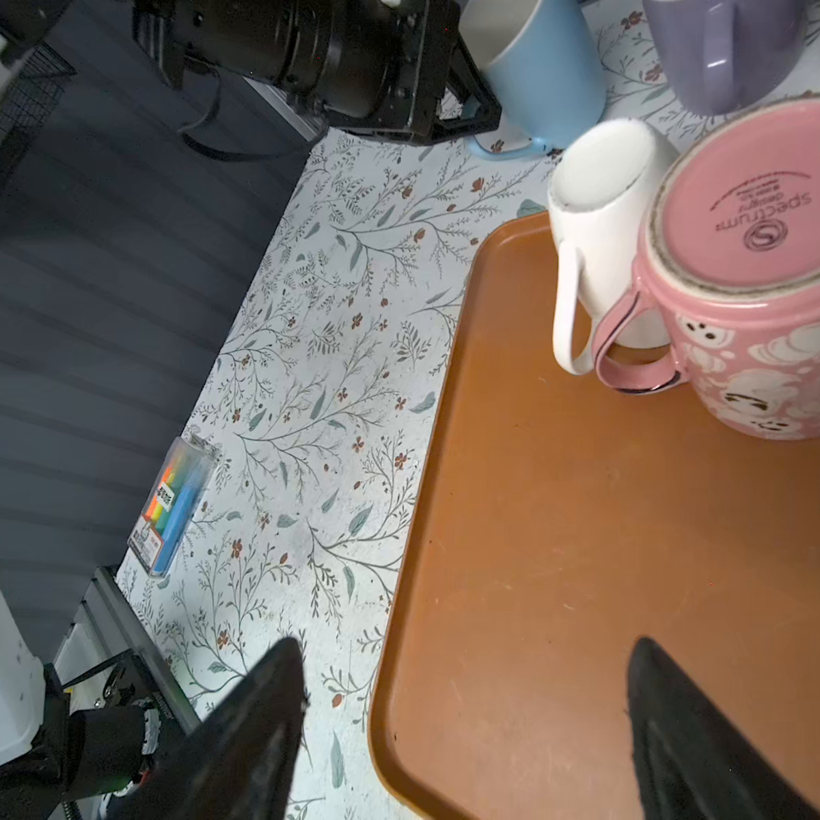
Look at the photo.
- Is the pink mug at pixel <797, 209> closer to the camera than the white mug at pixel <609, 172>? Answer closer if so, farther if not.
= closer
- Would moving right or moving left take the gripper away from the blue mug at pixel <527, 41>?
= left
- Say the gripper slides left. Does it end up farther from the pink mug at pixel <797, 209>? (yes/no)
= yes
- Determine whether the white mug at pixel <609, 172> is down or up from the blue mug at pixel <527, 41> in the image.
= down
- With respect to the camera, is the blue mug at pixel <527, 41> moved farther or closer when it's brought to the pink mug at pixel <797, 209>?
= closer
